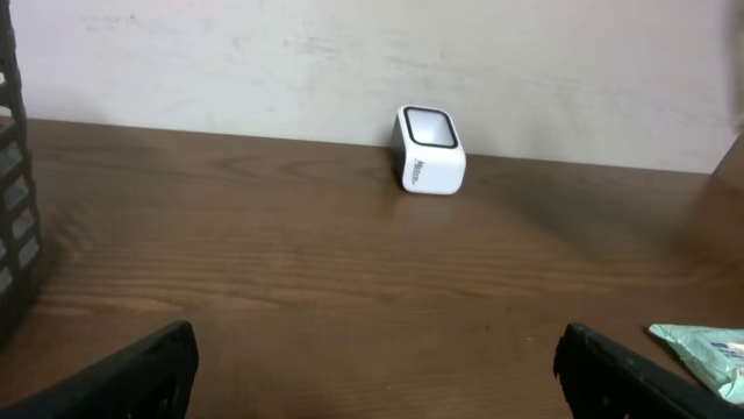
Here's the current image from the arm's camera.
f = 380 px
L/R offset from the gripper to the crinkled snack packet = 30.4 centimetres right.
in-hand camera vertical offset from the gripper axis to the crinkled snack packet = 18.9 centimetres down.
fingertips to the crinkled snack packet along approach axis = 18.0 centimetres.
